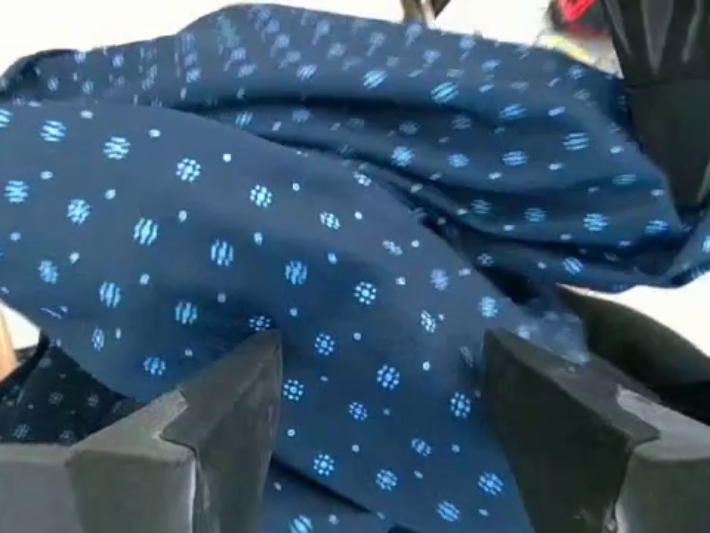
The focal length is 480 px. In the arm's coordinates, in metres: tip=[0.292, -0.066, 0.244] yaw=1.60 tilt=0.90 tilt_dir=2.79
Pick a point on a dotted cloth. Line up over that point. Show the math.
Dotted cloth: pixel (301, 221)
Going straight down, the gripper lands at: (378, 350)
Offset right in the picture ≈ -0.021 m
Offset up in the picture ≈ 0.027 m
Picture right, in the arm's axes = (cos(yaw), sin(yaw)) = (cos(1.60), sin(1.60)) = (-0.029, 1.000)
Picture up, in the arm's axes = (-sin(yaw), cos(yaw)) = (-1.000, -0.029)
Move = offset right * picture right + offset up * picture up = -0.021 * (-0.029, 1.000) + 0.027 * (-1.000, -0.029) = (-0.026, -0.022) m
Target = tip + move = (0.292, -0.066) + (-0.026, -0.022) = (0.266, -0.088) m
Length of the move = sqrt((-0.026)^2 + (-0.022)^2) = 0.034 m
Already lined up (within 0.02 m)? 0.034 >= 0.02, so no
